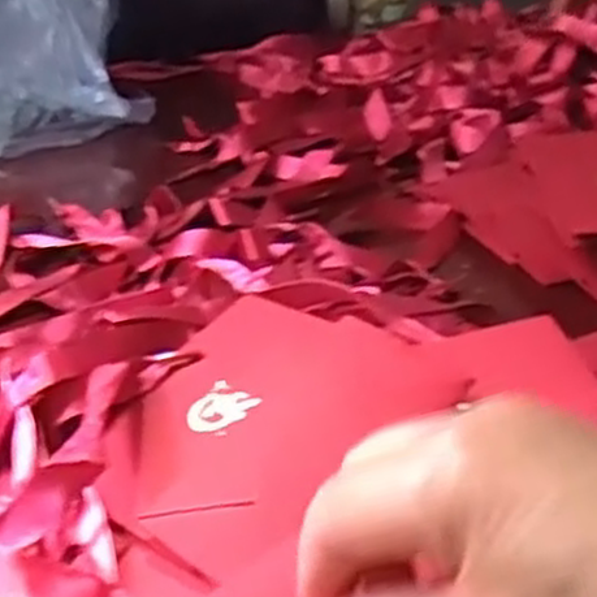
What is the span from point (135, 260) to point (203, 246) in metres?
0.060

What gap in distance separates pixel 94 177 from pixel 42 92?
9.3 centimetres

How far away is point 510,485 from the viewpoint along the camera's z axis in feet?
0.708

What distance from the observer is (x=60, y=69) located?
941 mm

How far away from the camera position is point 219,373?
46.5 cm

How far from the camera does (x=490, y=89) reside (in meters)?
0.906

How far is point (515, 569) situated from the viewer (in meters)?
0.210

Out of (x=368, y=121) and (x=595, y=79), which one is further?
(x=368, y=121)

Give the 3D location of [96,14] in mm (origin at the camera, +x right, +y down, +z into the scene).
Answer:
(-197, -276, 969)

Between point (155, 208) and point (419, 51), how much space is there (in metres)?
0.391

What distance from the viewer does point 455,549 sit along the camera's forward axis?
8.68 inches

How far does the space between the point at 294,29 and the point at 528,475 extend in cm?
96.7

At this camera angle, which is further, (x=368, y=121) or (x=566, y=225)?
(x=368, y=121)

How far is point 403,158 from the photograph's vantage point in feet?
2.776

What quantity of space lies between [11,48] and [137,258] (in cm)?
38.1

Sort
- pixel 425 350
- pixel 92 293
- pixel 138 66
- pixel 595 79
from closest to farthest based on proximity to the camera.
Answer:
1. pixel 425 350
2. pixel 92 293
3. pixel 595 79
4. pixel 138 66

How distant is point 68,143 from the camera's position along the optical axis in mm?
907

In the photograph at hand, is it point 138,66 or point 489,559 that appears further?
point 138,66

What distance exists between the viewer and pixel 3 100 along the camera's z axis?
90.4 cm

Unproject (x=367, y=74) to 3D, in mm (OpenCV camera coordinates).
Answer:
(68, -221, 987)

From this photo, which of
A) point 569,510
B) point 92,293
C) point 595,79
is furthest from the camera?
point 595,79

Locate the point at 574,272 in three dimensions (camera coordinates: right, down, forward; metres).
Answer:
(0.177, -0.016, 0.638)

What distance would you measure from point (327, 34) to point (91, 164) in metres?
0.371
